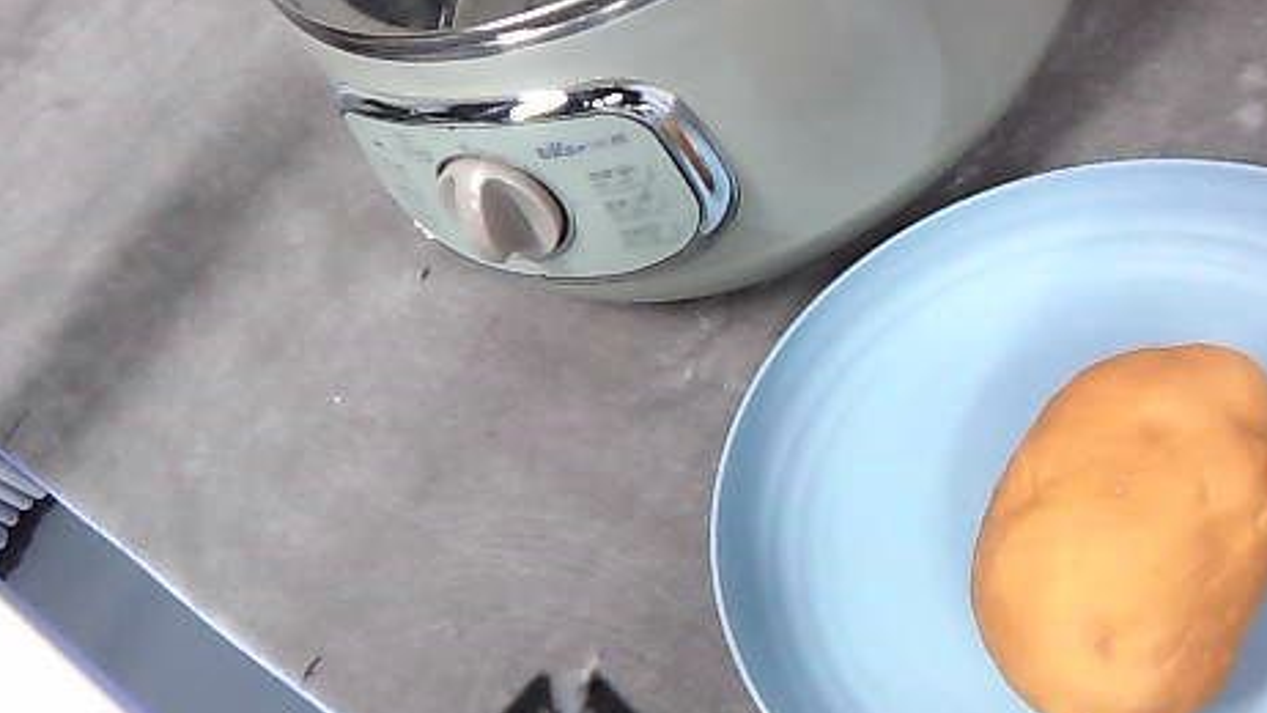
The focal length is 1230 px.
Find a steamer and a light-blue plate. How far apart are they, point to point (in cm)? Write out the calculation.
Steamer: at (876, 61), depth ≈ 32.2 cm
Light-blue plate: at (848, 503), depth ≈ 35.4 cm
Gap in the image plane ≈ 11.6 cm
Depth gap = 35.4 − 32.2 = 3.2 cm
Total distance = √(gap in the image plane² + depth gap²) = √(11.6² + 3.2²) = 12.0 cm
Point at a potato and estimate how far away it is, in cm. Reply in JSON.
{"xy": [1128, 533], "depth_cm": 26.5}
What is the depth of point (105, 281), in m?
0.561
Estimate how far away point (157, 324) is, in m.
0.531
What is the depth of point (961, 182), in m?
0.391
